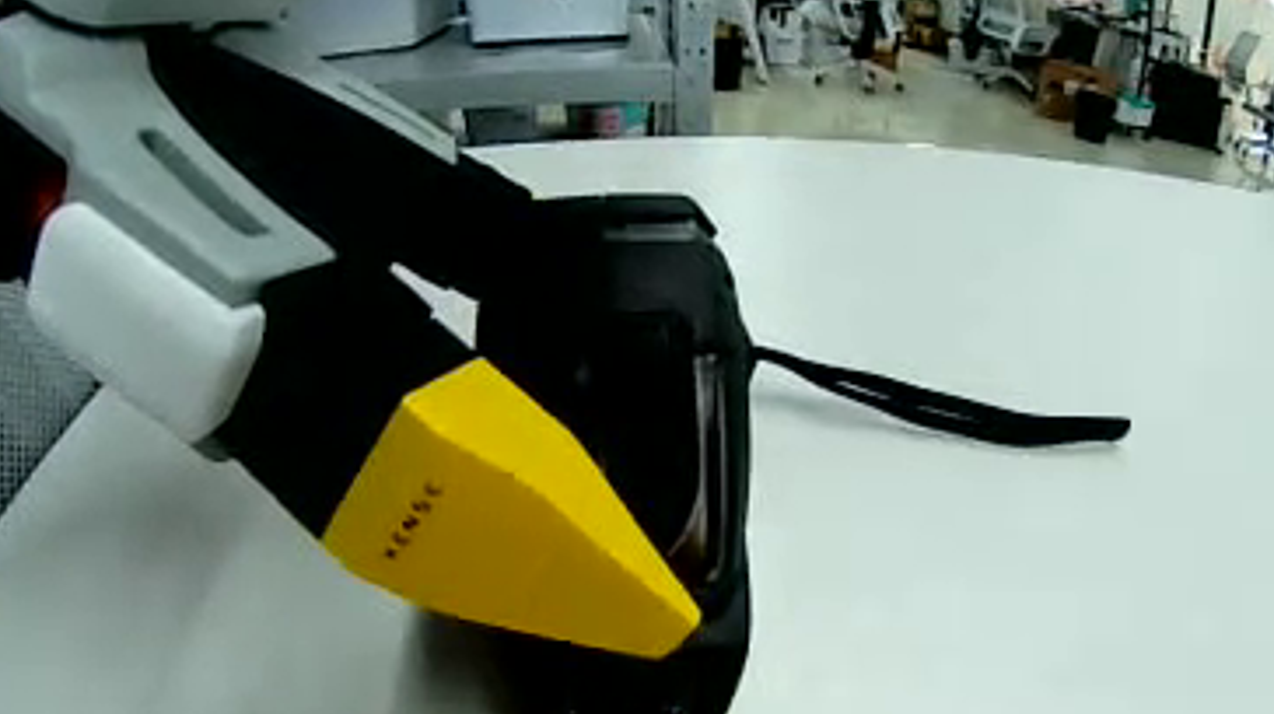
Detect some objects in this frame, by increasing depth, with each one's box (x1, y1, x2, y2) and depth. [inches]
- gray metal shelf: [336, 18, 676, 112], 36.3 in
- cardboard box: [1036, 60, 1120, 122], 144.3 in

